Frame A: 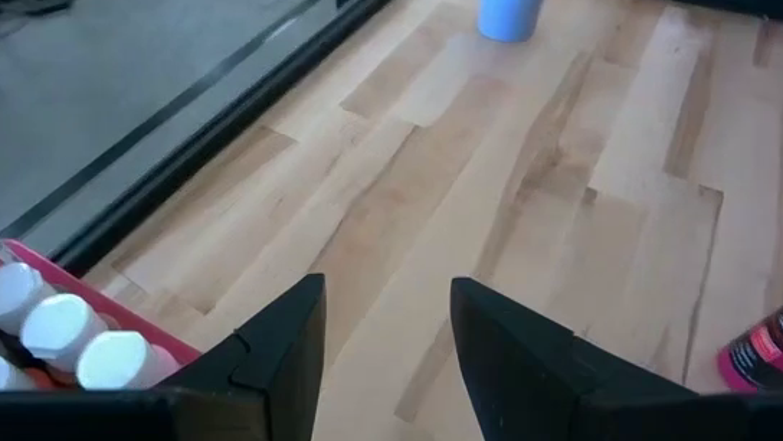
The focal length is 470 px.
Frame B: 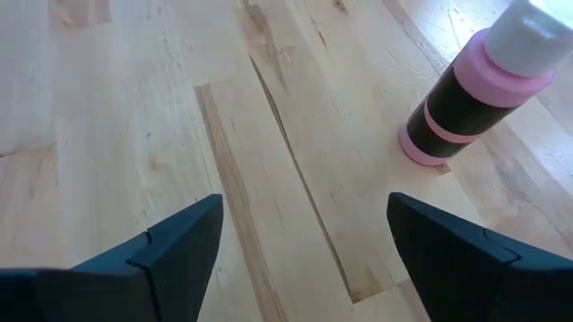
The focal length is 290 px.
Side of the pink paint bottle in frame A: right.
